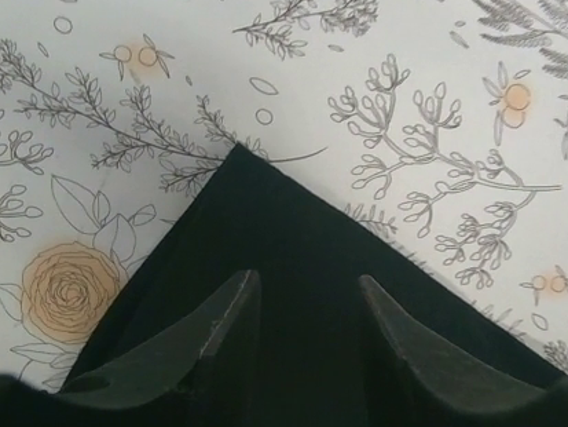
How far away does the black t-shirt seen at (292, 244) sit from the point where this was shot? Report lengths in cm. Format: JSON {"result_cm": 20.9}
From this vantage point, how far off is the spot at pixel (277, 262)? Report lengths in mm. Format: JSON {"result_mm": 209}
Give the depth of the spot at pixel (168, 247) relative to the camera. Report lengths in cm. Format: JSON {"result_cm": 20.7}
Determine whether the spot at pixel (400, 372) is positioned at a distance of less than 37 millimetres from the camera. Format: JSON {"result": false}
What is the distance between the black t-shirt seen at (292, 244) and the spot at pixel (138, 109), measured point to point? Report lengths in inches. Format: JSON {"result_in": 3.0}
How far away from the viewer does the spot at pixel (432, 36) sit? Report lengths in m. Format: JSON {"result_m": 0.209}
